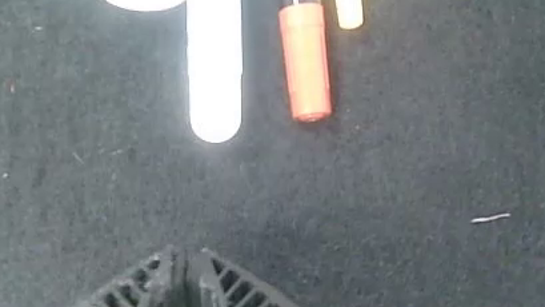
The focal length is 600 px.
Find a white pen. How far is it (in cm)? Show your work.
Location: (215, 36)
Edge pixels: (187, 9), (240, 9)
Span in pixels = 240 - 187 = 53 px
True span: about 1.1 cm
Depth = focal length * true span / span in pixels = 600 * 1.1 / 53 = 12.5 cm
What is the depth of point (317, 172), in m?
0.142
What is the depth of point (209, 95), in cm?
12.7
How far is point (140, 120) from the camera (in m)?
0.142
